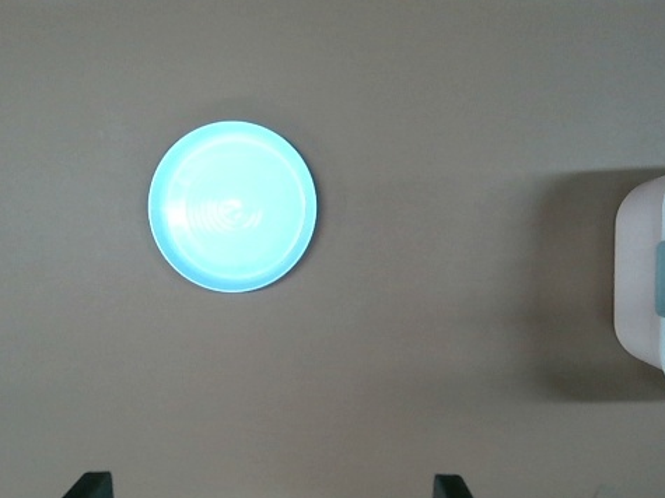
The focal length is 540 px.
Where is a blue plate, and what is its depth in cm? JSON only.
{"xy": [233, 188], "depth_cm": 60.6}
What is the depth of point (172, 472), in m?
0.639
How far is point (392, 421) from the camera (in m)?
0.624
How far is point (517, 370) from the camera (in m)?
0.614
